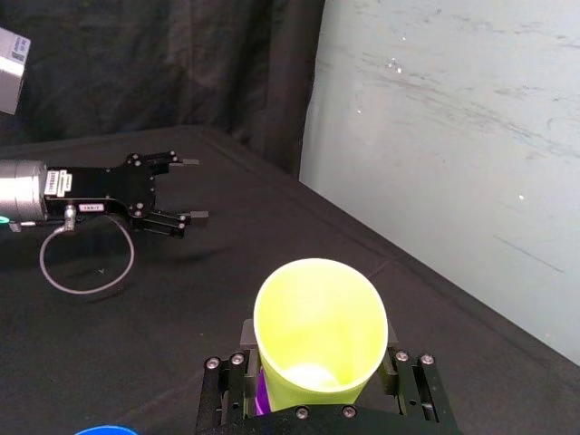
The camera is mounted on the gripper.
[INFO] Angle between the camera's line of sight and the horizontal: 33 degrees
